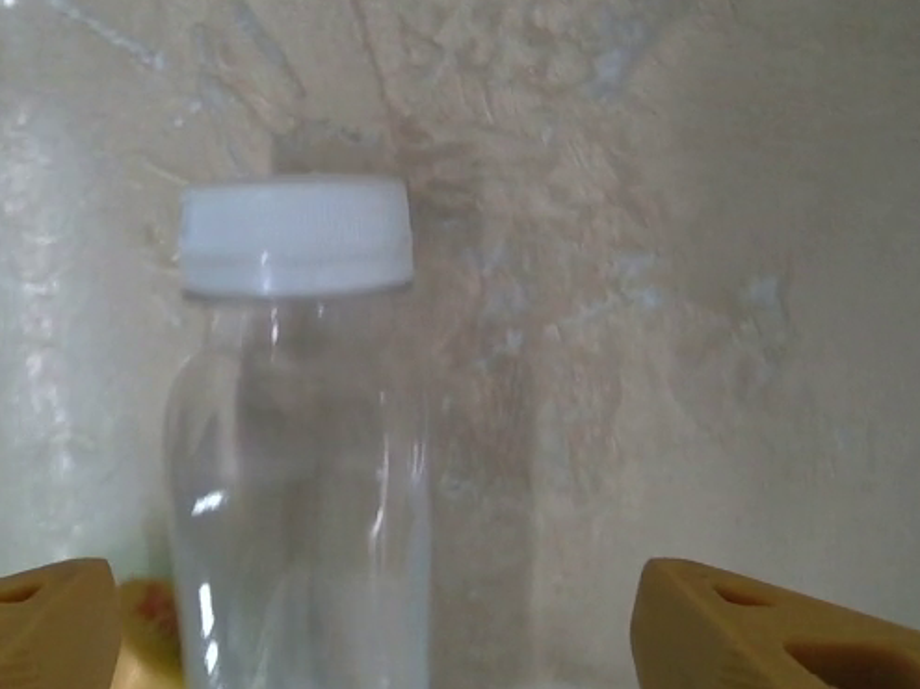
[INFO] end-effector offset to the smooth white cap at (307,234) (cm): left 1, up 4 and forward 4
